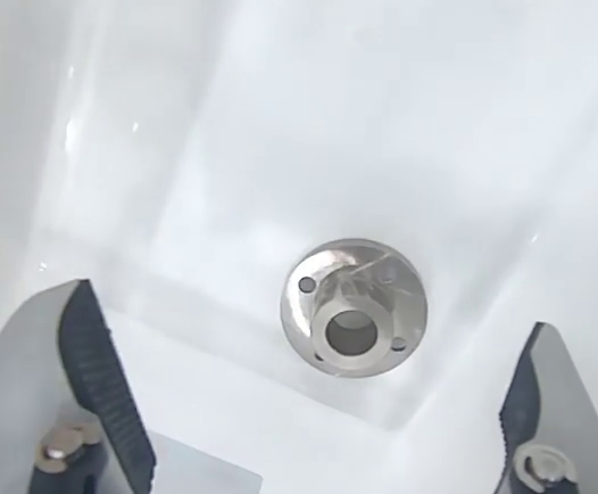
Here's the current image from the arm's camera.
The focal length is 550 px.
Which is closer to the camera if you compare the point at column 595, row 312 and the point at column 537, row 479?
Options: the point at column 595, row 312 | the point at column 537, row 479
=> the point at column 537, row 479
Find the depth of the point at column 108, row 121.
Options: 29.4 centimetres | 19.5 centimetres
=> 19.5 centimetres
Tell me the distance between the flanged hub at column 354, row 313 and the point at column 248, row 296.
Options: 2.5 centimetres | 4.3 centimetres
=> 4.3 centimetres
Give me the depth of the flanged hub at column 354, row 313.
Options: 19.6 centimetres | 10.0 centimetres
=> 19.6 centimetres
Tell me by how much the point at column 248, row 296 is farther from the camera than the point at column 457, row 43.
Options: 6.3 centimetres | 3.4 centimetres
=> 3.4 centimetres
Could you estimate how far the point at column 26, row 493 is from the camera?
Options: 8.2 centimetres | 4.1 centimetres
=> 8.2 centimetres
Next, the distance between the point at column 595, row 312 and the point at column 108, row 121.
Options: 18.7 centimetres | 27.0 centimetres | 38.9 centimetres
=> 18.7 centimetres
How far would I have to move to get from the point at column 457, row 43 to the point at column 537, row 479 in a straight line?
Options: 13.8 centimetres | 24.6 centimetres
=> 13.8 centimetres
